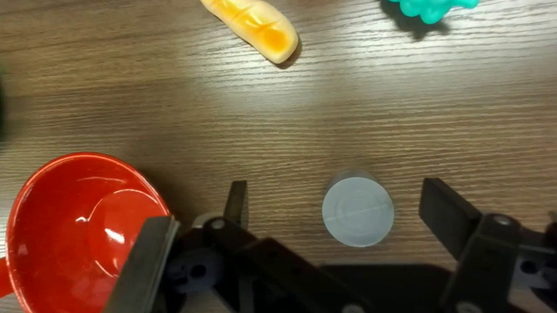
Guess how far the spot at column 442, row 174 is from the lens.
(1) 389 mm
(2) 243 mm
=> (2) 243 mm
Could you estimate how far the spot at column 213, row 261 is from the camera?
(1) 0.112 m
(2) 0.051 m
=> (1) 0.112 m
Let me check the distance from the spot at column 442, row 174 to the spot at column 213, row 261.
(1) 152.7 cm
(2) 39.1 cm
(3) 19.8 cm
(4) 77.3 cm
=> (3) 19.8 cm
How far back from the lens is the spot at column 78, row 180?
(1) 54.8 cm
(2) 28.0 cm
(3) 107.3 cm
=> (2) 28.0 cm
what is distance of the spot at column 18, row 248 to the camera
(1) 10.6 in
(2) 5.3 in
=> (1) 10.6 in
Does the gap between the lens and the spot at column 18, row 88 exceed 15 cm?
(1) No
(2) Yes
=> (2) Yes
